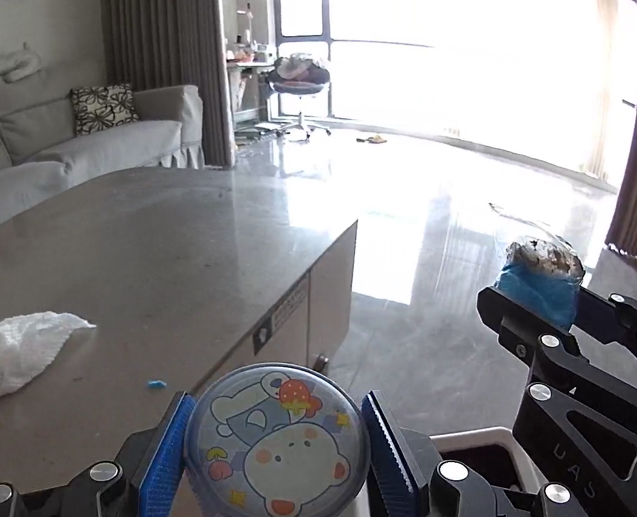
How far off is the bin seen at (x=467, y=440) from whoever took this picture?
The picture puts the bin seen at (x=467, y=440) at a depth of 35.8 cm.
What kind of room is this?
It looks like a living room with a sofa, a low table and a shiny tiled floor.
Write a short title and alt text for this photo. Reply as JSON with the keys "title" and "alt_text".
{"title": "Robot Grippers in a Bright Living Room", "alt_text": "A black gripper holds a round tin with a cartoon bear on its lid beside a grey table, while another gripper at the right holds a blue-wrapped object in a sunlit living room."}
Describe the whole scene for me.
A gripper with blue pads holds a round, cartoon-decorated container near the corner of a grey table, which has a crumpled white tissue and a tiny blue scrap on it. At the right, another black gripper holds something with a blue wrapping and a brown-and-white top. Behind them are a light sofa with a patterned cushion, a swivel chair, and large windows letting bright light onto a glossy floor.
